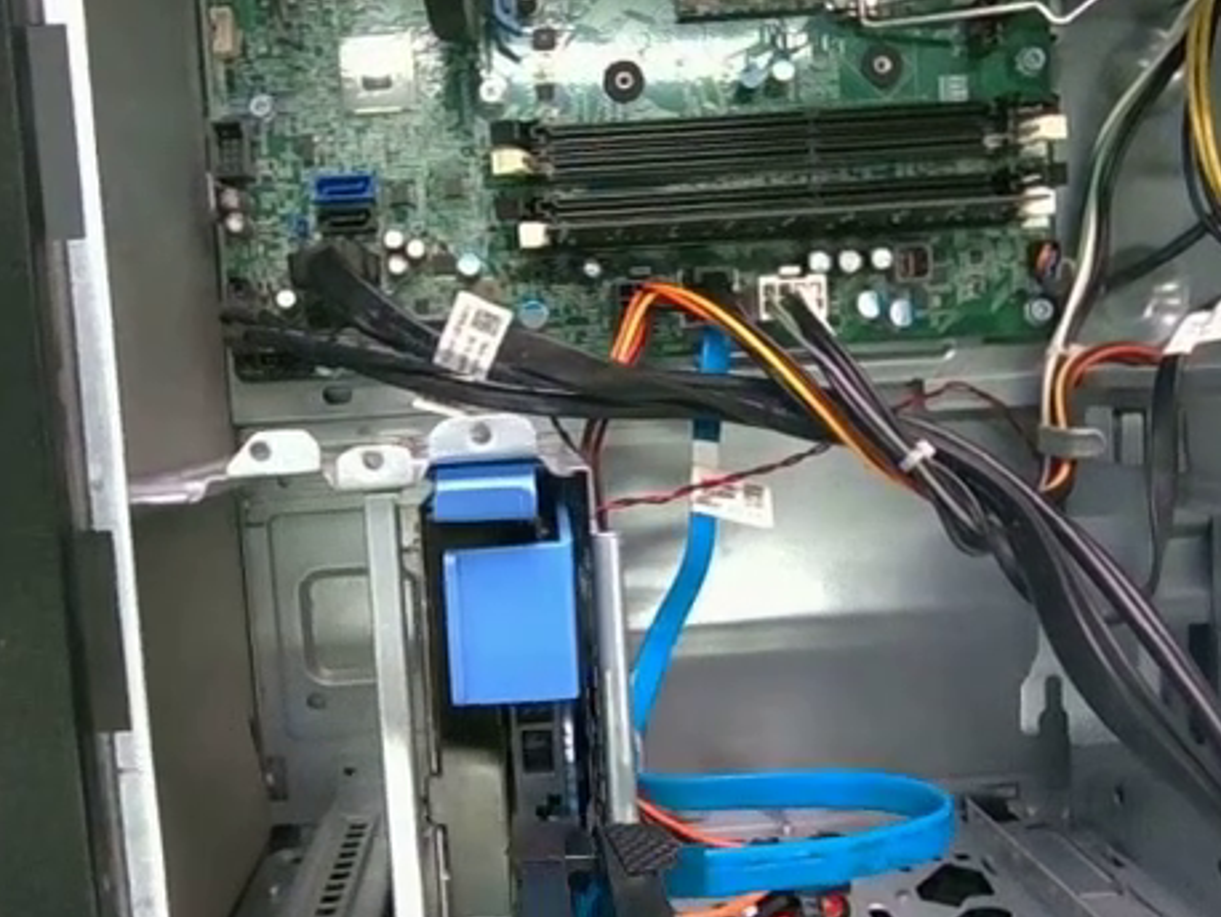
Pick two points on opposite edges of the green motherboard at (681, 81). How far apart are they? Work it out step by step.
True span ≈ 24.7 cm
Endpoints: (209, 81), (1051, 81)
Span in the image = 1051 − 209 = 842 px
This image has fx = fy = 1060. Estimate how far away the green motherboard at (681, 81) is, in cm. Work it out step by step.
Distance = focal length × true span ÷ span in the image = 1060 × 24.7 ÷ 842 = 31.1 cm
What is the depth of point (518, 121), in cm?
29.3
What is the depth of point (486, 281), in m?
0.308
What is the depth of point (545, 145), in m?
0.301
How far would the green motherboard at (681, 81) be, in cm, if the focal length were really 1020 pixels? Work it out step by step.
Distance = focal length × true span ÷ span in the image = 1020 × 24.7 ÷ 842 = 29.9 cm
